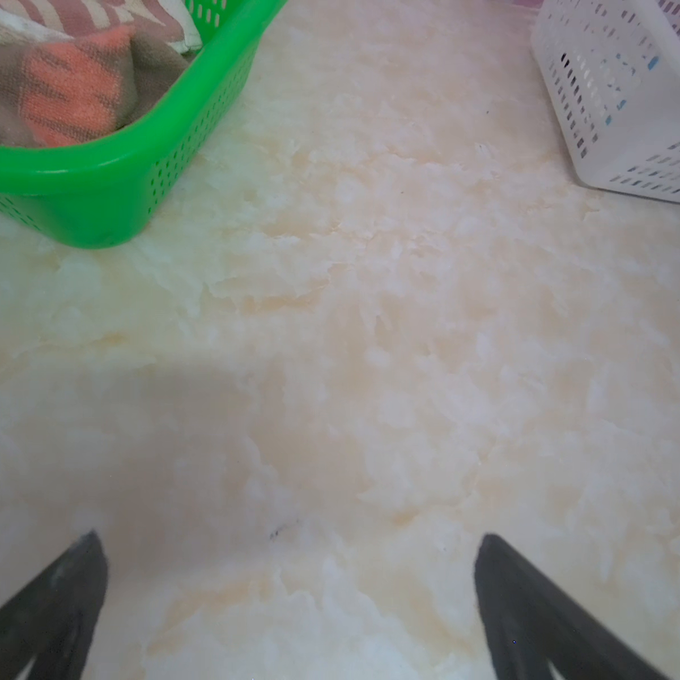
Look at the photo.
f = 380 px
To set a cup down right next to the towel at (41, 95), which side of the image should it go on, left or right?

Left.

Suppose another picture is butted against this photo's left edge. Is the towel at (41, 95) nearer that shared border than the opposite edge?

Yes.

